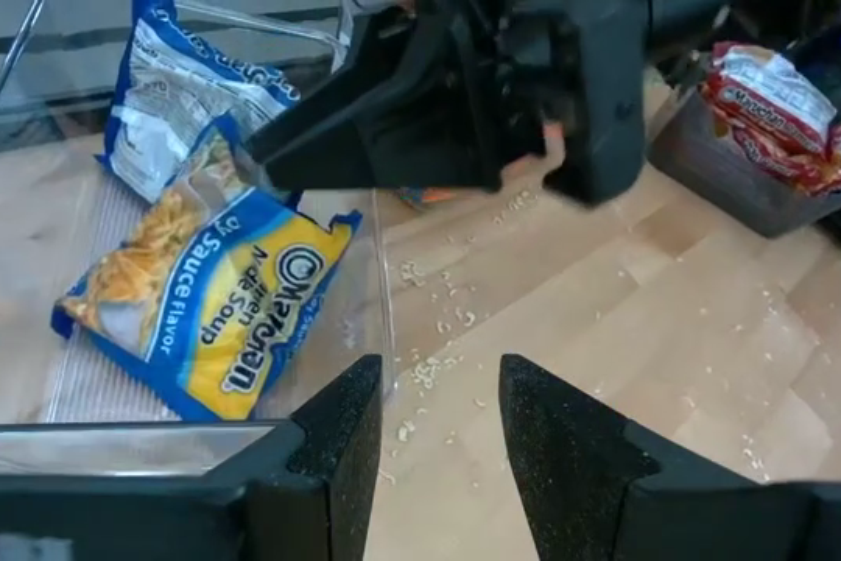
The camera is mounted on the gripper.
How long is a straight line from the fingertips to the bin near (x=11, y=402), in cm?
22.4 centimeters from the fingertips.
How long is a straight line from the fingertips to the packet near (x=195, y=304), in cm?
17.1 centimeters from the fingertips.
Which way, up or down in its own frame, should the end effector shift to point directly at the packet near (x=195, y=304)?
Shift down.
